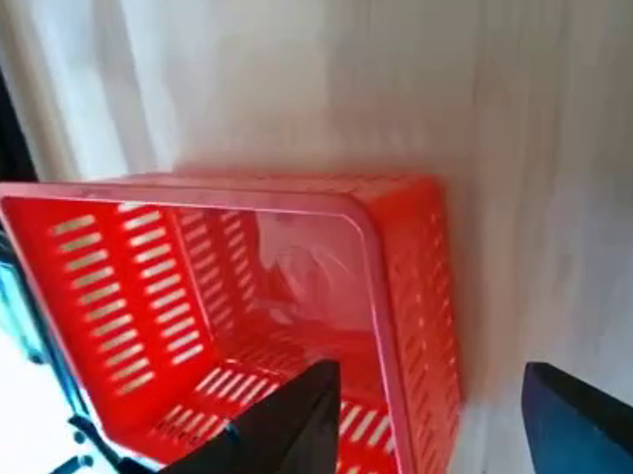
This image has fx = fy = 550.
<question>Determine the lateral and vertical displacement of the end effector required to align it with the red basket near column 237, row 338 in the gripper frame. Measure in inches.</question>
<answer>Shift 3.2 in to the left and 1.9 in down.</answer>
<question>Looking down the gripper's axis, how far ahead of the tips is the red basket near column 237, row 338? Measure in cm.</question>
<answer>About 12.8 cm.</answer>
